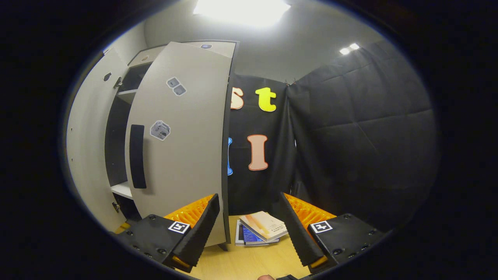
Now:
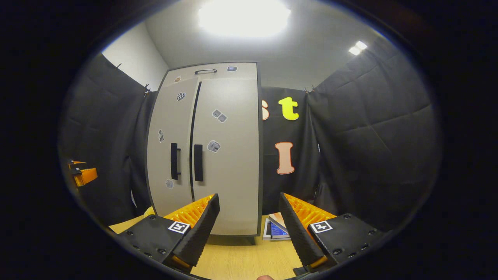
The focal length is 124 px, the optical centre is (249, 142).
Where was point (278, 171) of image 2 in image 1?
[250, 166]
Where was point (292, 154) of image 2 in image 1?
[266, 148]
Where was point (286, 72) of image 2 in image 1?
[268, 62]
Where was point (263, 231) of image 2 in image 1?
[235, 236]
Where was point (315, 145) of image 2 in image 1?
[291, 140]
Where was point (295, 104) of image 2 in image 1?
[274, 95]
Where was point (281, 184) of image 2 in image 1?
[251, 181]
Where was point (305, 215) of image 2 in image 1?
on the gripper
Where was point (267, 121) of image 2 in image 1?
[241, 110]
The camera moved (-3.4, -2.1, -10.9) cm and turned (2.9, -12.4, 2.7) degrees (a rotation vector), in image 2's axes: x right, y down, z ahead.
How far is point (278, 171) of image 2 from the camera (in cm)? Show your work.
Match in image 1: (250, 166)
Lens distortion: small
Corrected for the turn = (250, 166) rotated by (-2.9, 12.4, -2.7) degrees = (279, 173)
Parallax in y = 173 − 171 = 2 px, too small to triangulate
Estimated depth ≈ 102.8 cm
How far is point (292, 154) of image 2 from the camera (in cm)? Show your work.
Match in image 1: (266, 148)
Lens distortion: small
Corrected for the turn = (266, 148) rotated by (-2.9, 12.4, -2.7) degrees = (295, 153)
Parallax in x = 295 − 292 = 3 px, too small to triangulate
Estimated depth ≈ 106.3 cm
